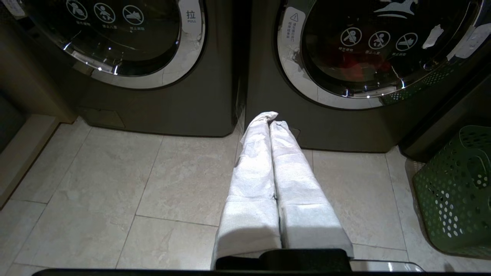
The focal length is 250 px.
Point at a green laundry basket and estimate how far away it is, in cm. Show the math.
Location: (452, 180)
Opposite edges: (452, 139), (452, 253)
Apparent size = 253 - 139 = 114 px
Physical size ~ 39.0 cm
Depth = focal length * physical size / apparent size = 250 * 39.0 / 114 = 85.5 cm
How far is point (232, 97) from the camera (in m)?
0.986
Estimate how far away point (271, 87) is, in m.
0.855
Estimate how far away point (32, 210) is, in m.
0.969
